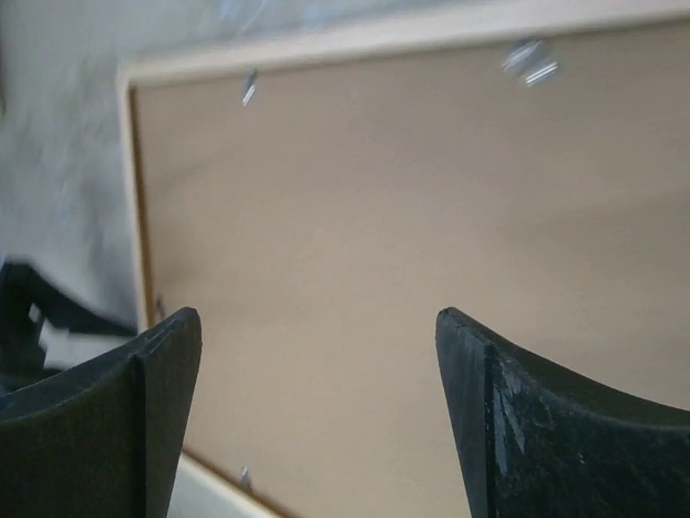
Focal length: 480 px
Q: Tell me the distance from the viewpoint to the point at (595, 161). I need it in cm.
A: 20.1
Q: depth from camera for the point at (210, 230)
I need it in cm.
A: 35.3
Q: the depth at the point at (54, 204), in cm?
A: 50.5
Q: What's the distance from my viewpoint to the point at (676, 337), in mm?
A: 195
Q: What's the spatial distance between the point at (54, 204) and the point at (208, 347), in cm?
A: 27.5
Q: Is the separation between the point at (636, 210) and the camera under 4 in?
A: nope
